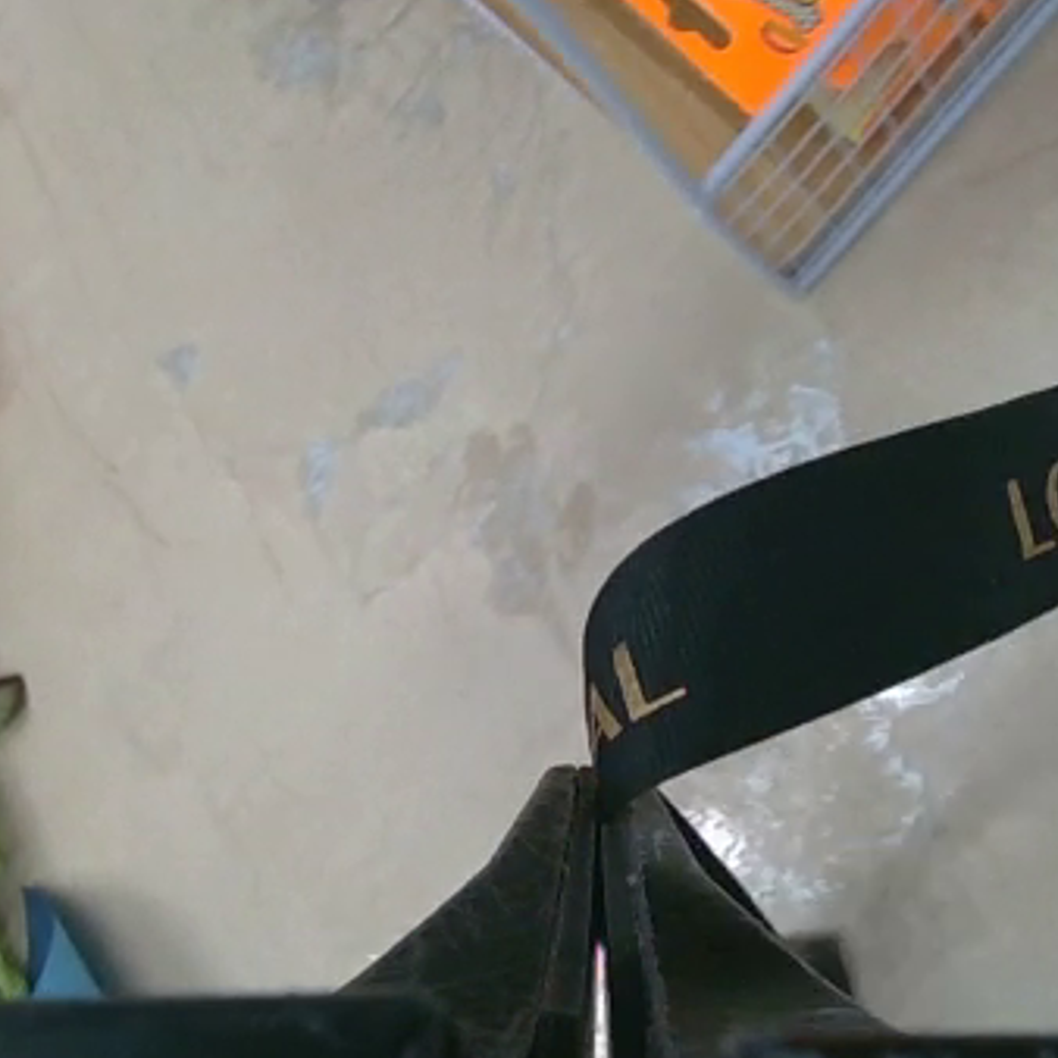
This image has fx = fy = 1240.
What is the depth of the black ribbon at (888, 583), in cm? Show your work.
True span ≈ 2.2 cm
Endpoints: (832, 455), (925, 667)
Span in the image = √((925 − 832)² + (667 − 455)²) = 232 px
Depth = focal length × true span ÷ span in the image = 1240 × 2.2 ÷ 232 = 11.8 cm
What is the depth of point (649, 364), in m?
0.356
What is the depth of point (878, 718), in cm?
33.3
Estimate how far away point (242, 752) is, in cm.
42.0
